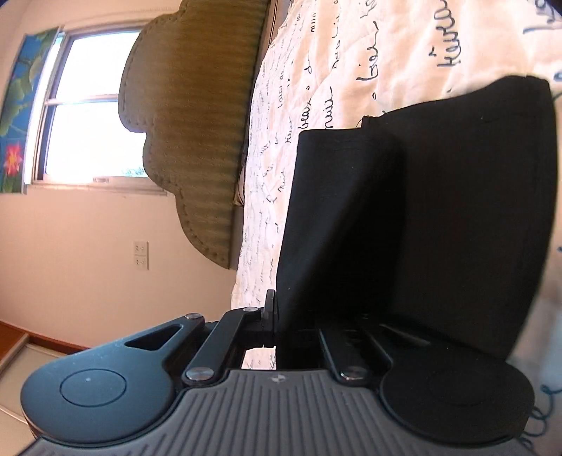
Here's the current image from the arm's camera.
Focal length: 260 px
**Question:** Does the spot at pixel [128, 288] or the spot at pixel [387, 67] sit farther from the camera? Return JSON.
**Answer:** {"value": "spot at pixel [128, 288]"}

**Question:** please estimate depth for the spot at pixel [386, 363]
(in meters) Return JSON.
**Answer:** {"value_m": 0.06}

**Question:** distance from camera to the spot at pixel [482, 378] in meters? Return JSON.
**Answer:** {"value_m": 0.04}

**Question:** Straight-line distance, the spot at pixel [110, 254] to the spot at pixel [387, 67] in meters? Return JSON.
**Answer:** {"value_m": 1.65}

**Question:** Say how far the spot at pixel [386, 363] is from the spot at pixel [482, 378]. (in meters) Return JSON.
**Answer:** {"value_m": 0.03}

